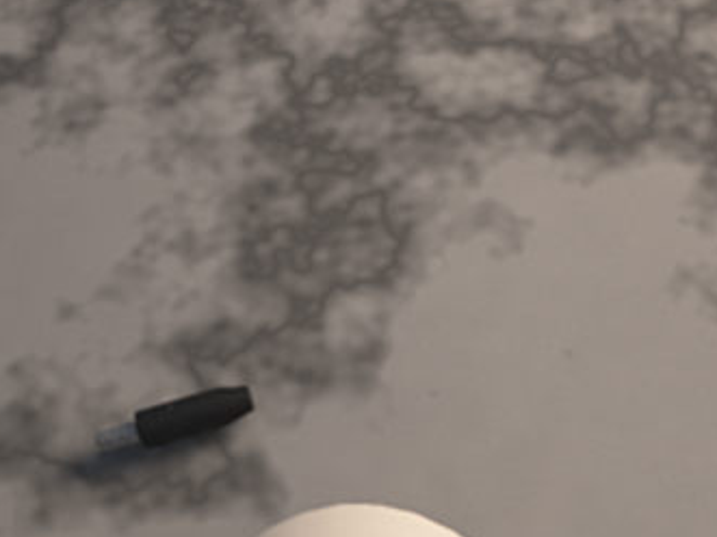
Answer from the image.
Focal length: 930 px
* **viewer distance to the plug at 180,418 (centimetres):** 22.3
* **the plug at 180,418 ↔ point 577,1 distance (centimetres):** 17.3
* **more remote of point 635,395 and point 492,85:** point 492,85
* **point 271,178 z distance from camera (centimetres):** 26.9
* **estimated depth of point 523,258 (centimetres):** 24.5
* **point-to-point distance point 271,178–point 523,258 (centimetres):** 7.5
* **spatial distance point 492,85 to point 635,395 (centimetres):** 10.5
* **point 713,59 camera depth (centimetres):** 27.1
